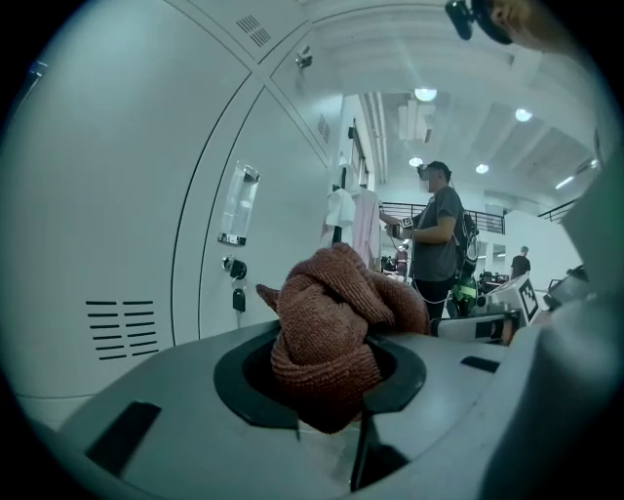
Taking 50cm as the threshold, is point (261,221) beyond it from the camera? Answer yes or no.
no
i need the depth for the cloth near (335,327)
6.8cm
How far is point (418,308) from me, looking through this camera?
7.9cm
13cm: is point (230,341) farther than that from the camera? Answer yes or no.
no
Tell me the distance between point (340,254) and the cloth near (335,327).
4.2cm
